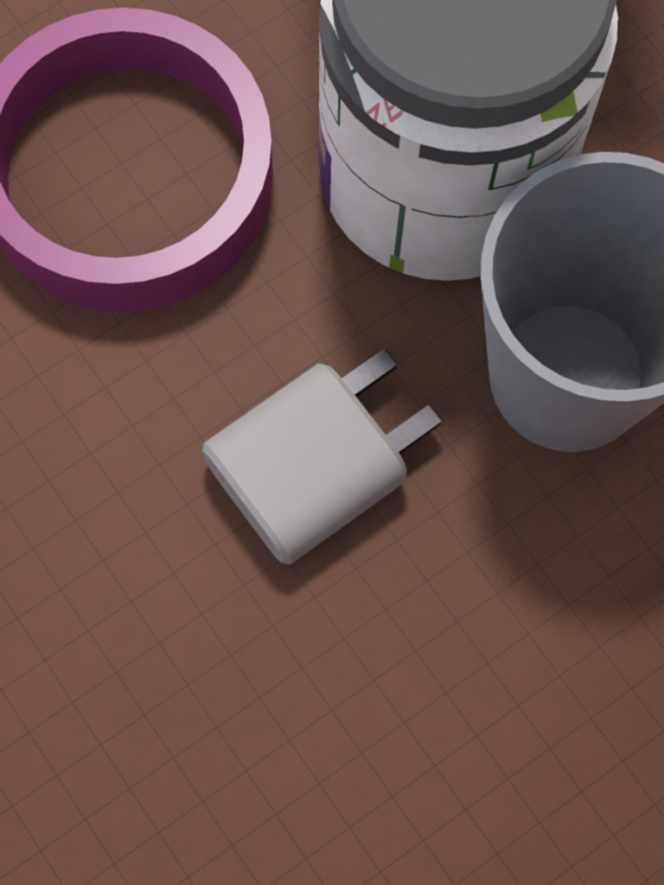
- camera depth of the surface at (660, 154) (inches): 21.3
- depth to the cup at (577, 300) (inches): 20.4
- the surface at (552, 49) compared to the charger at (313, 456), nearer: surface at (552, 49)
